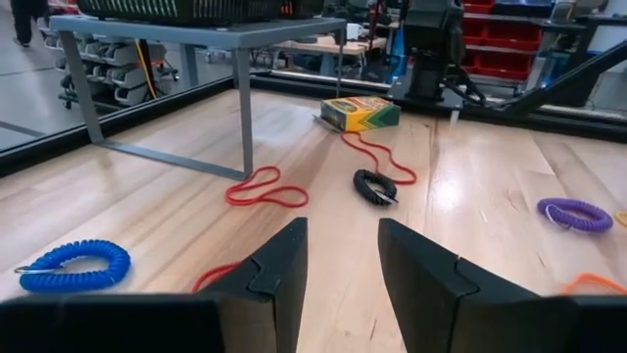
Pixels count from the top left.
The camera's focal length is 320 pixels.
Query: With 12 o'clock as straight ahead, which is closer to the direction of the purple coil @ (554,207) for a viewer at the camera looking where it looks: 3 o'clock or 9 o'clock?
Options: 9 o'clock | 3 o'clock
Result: 3 o'clock
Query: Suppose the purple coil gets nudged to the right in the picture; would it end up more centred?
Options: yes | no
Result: no
